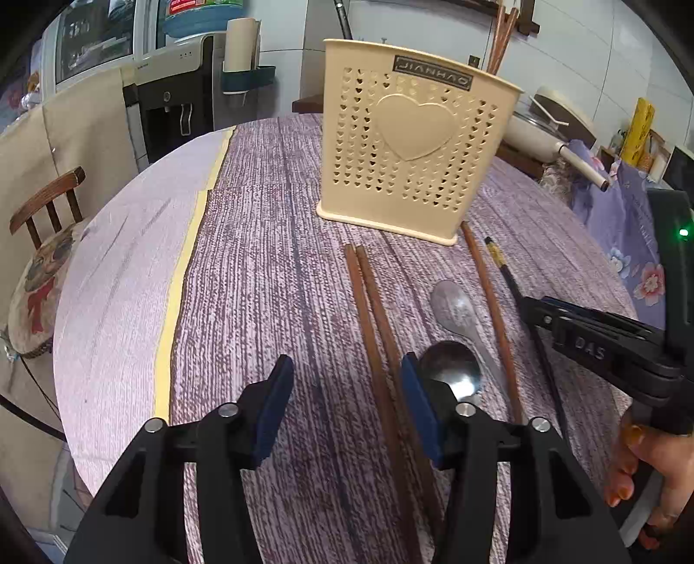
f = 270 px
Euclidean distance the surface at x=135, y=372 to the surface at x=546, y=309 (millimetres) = 268
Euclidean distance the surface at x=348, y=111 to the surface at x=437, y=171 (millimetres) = 79
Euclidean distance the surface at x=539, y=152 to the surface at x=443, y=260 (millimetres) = 691
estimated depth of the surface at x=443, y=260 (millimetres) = 212
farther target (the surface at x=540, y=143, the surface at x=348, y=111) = surface at x=540, y=143
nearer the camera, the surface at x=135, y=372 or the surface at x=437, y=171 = surface at x=135, y=372
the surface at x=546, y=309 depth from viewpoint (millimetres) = 146
